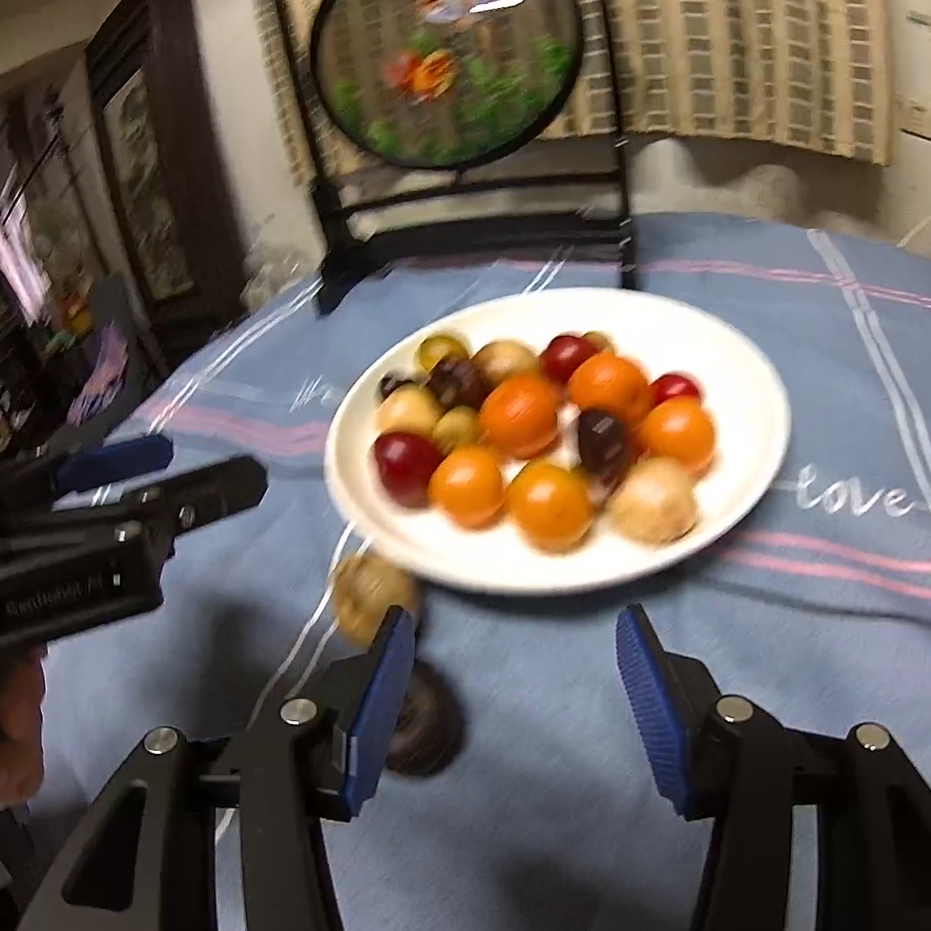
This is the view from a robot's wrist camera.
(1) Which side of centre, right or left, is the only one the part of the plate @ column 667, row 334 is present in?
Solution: Right
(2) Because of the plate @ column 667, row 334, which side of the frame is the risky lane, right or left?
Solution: Right
